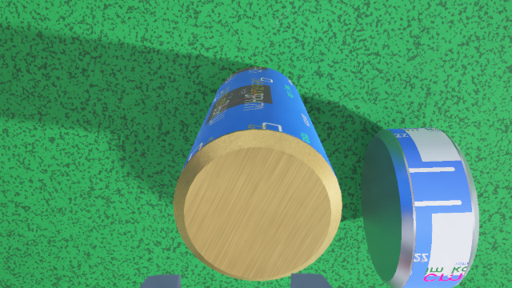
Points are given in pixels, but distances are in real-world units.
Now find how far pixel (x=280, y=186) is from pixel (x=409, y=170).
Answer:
9.3 cm
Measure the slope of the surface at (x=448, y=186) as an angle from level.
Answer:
40°
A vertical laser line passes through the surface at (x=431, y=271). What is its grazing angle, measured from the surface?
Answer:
72°
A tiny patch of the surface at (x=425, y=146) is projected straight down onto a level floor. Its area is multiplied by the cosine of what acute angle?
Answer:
70°
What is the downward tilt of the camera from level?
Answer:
71°
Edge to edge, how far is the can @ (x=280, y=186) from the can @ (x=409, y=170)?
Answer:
3.8 cm
